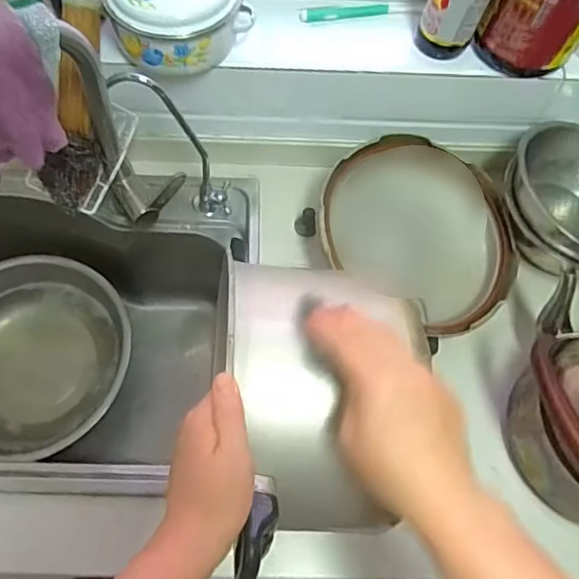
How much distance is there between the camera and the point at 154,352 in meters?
0.919

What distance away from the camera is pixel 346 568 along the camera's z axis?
615 millimetres

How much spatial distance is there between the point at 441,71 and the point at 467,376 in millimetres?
394

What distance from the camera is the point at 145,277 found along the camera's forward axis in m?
0.994

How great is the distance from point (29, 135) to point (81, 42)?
4.07 inches

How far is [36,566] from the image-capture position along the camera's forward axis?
582mm

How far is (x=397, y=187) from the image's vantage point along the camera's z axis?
705 millimetres

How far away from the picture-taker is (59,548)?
1.973ft

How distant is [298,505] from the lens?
44.6 cm

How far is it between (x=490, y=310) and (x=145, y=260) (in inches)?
23.25

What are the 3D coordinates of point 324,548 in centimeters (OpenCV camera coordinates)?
(3.8, 29.0, 62.9)

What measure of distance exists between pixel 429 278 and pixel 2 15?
0.548m

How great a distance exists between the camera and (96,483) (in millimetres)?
648

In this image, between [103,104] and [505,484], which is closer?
[103,104]

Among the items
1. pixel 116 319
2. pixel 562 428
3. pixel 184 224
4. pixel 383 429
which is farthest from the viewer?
pixel 116 319

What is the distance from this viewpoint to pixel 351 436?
1.220 ft

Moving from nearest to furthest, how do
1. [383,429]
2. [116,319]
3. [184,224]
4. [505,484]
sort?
[383,429]
[505,484]
[184,224]
[116,319]

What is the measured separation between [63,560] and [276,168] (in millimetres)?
588

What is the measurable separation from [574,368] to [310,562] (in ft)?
1.157

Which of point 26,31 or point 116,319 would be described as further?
point 116,319

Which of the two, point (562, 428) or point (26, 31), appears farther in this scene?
point (562, 428)

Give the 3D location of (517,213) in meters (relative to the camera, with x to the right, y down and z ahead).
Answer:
(0.302, -0.102, 0.749)

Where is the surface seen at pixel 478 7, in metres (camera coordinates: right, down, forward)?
(0.216, -0.324, 0.635)
